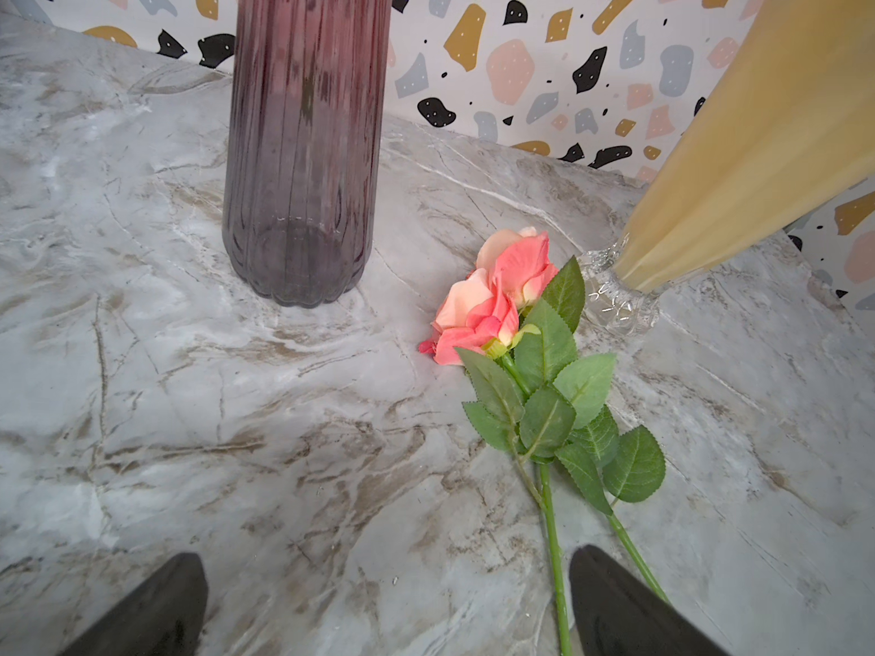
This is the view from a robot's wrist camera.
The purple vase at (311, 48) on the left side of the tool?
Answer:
Yes.
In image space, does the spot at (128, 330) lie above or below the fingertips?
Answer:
Above.
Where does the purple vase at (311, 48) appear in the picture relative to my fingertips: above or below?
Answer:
Above.
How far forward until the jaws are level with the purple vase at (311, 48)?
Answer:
Approximately 14.2 cm.
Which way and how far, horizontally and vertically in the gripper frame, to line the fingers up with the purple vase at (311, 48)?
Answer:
3.2 cm left, 12.4 cm up.
